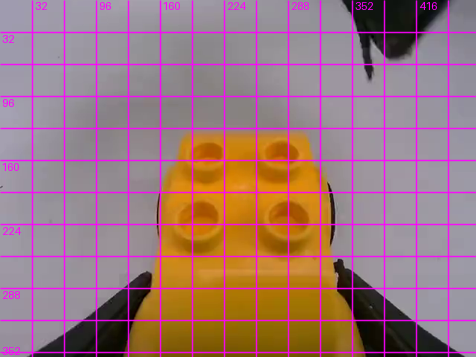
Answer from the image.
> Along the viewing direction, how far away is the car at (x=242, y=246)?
Somewhere near 2.1 in.
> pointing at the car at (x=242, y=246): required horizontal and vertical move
Roughly 0.0 in left and 1.5 in up.
